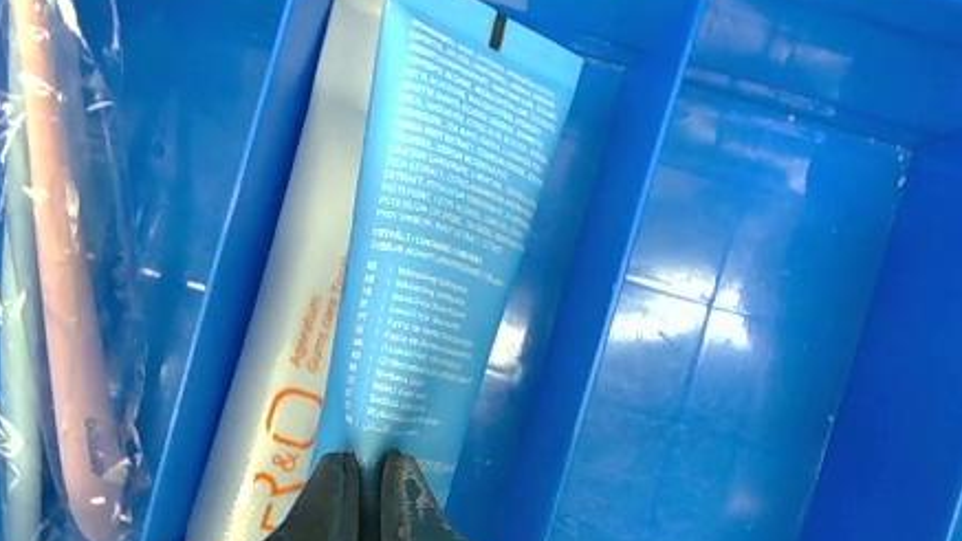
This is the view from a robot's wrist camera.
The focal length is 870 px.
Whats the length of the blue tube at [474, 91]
3.0 inches
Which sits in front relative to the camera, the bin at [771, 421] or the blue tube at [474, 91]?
the blue tube
